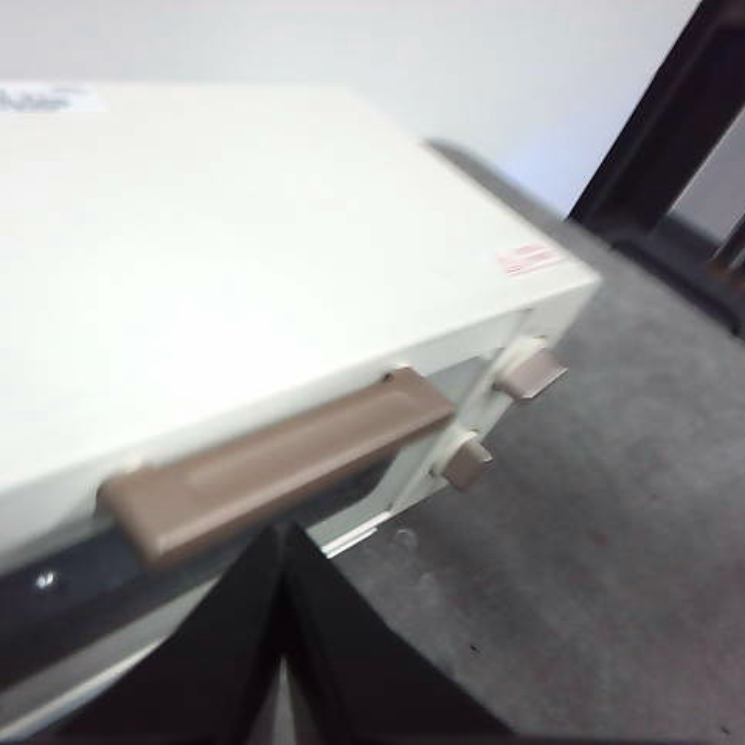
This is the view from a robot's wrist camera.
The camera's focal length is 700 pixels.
Query: you're the gripper. is the beige handle at (176,508) less than 50mm from your fingertips?
Result: no
